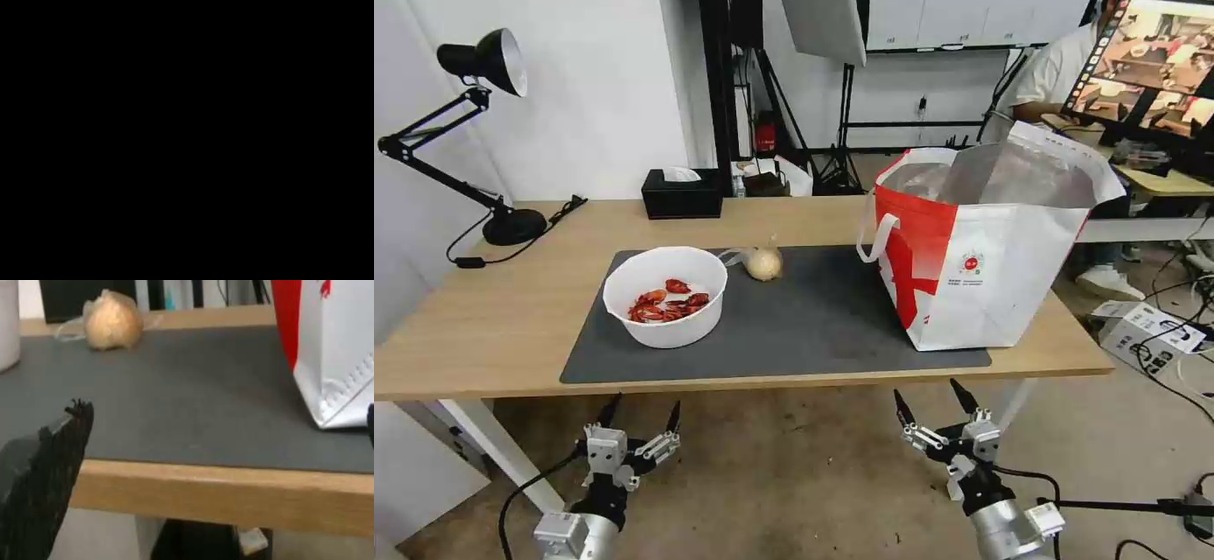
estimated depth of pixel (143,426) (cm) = 30
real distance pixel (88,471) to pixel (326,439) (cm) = 18
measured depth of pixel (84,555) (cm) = 128
